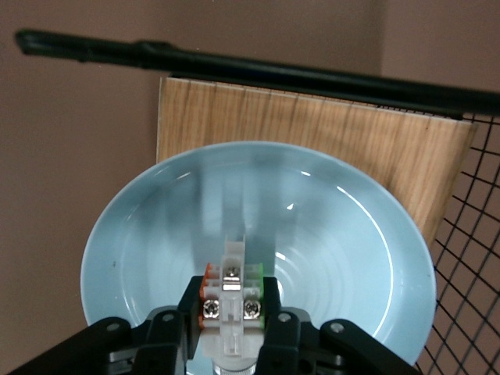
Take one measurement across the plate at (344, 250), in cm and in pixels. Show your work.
Real size ≈ 16.2 cm
Edge pixels: (96, 222), (432, 264)
Apparent size = sqrt((432 - 96)^2 + (264 - 222)^2) = 339 px
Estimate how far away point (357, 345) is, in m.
0.100
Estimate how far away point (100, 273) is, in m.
0.163
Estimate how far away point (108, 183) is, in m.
0.328
